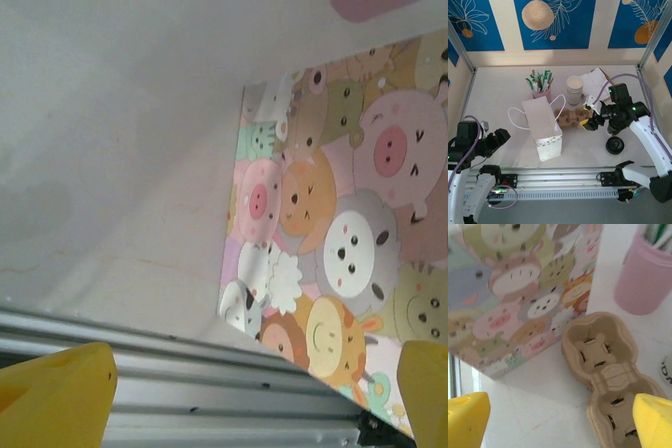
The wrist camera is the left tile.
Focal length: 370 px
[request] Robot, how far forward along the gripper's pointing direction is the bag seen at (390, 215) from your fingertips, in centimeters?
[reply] Still 10.6 cm.
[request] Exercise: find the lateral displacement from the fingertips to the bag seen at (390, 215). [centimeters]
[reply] About 7.1 cm right.
